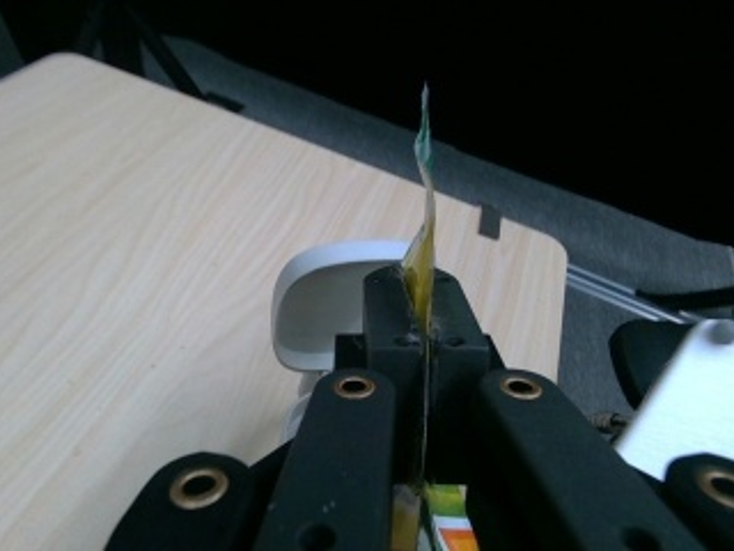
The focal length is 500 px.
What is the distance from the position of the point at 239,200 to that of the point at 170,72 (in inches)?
49.28

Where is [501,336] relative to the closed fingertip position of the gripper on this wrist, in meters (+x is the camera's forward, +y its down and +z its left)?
(0.306, 0.044, -0.104)

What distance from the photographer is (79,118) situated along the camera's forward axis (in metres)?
0.487

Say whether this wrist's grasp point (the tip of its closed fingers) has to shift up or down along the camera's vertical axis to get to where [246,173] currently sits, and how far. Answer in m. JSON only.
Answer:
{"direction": "up", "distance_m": 0.107}

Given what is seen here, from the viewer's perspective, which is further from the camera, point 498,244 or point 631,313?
point 631,313

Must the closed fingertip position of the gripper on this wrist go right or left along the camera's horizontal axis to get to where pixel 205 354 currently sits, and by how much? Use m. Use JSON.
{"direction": "left", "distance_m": 0.123}

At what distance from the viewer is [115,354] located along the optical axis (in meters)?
0.338

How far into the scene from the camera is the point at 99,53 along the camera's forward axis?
1447 millimetres

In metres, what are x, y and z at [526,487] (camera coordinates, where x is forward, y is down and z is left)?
(0.057, 0.025, -0.018)

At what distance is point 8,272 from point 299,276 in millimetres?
291

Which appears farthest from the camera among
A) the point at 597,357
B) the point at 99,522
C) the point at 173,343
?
the point at 597,357

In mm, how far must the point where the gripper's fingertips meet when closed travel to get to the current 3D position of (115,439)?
266

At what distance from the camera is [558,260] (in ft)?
1.635

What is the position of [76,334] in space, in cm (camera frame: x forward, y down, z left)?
(34.2, 4.1, 20.1)

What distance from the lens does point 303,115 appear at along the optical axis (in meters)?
1.618

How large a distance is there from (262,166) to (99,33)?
127.2 cm

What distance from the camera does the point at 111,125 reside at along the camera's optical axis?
0.490 meters

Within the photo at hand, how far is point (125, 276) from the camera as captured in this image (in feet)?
1.246

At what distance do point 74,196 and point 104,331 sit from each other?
0.145 meters

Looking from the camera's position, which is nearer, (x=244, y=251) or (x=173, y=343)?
(x=173, y=343)

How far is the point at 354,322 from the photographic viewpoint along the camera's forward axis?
0.230 meters

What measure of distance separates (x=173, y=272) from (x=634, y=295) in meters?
1.391

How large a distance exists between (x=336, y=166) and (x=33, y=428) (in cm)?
34.7

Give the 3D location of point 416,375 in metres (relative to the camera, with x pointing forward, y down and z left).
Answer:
(0.083, 0.017, -0.008)

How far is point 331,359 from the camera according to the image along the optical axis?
0.799 ft

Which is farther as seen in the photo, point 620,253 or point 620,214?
point 620,214

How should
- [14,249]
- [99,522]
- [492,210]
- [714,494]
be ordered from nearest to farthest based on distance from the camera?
[714,494], [99,522], [14,249], [492,210]
